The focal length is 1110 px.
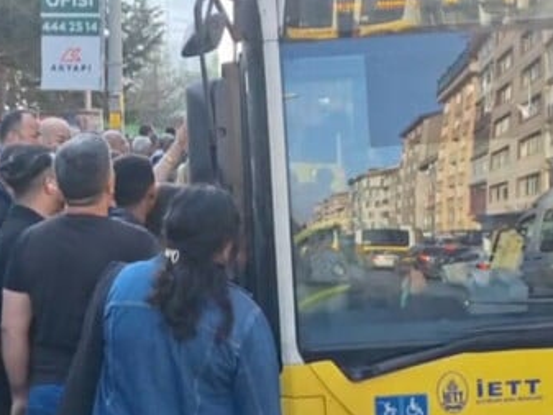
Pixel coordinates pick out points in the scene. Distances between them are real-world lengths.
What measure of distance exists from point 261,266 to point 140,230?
62 cm

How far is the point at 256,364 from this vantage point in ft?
10.2

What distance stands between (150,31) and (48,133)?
3467 centimetres

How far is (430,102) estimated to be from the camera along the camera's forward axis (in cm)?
447

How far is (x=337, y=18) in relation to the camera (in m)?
4.49

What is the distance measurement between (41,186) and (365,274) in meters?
1.45

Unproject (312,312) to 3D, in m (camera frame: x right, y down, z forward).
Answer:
(0.15, 0.43, 4.48)

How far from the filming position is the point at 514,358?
4395 mm

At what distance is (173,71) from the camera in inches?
2388

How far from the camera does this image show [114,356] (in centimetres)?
319

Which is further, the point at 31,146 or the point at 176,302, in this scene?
the point at 31,146

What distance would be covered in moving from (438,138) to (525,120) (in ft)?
1.20

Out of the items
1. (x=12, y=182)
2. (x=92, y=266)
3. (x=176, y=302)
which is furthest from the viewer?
(x=12, y=182)

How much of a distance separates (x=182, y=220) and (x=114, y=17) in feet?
45.9

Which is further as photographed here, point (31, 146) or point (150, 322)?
point (31, 146)

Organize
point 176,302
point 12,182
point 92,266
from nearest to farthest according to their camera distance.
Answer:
1. point 176,302
2. point 92,266
3. point 12,182

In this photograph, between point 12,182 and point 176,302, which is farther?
point 12,182

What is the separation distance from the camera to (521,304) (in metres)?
4.48

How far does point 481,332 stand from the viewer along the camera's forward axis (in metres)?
4.43

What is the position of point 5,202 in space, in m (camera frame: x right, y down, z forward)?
(-1.40, -0.03, 5.71)

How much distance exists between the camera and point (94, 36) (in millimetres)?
12125

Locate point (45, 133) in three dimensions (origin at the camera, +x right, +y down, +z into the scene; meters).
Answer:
(-1.70, -0.54, 8.14)

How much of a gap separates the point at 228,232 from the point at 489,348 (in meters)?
1.64
